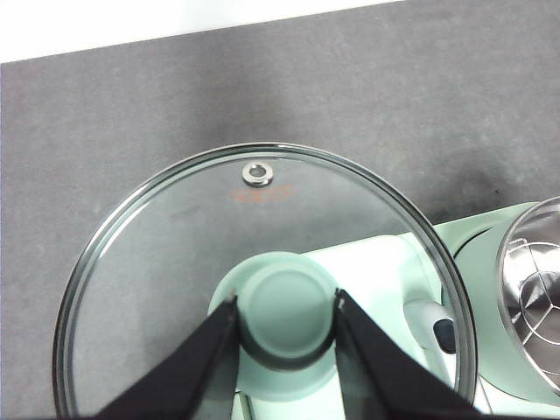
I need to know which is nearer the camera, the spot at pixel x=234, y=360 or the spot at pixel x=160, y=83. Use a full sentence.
When the spot at pixel x=234, y=360 and the spot at pixel x=160, y=83 are compared by distance to the camera, the closer is the spot at pixel x=234, y=360.
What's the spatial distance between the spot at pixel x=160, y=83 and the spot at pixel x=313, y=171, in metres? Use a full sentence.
As the crow flies, the spot at pixel x=160, y=83 to the spot at pixel x=313, y=171 is 0.360 m.
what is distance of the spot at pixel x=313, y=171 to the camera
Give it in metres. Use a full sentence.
The spot at pixel x=313, y=171 is at a depth of 0.177 m.
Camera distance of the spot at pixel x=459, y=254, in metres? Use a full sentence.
Seen from the camera, the spot at pixel x=459, y=254 lies at a depth of 0.355 m.
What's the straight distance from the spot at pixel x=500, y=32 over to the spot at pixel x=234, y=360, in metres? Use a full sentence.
The spot at pixel x=234, y=360 lies at a distance from the spot at pixel x=500, y=32 of about 0.595 m.
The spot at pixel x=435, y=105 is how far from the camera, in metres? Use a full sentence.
Measured from the camera, the spot at pixel x=435, y=105 is 0.491 m away.
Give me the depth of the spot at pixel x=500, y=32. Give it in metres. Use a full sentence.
From the lens, the spot at pixel x=500, y=32 is about 0.537 m away.
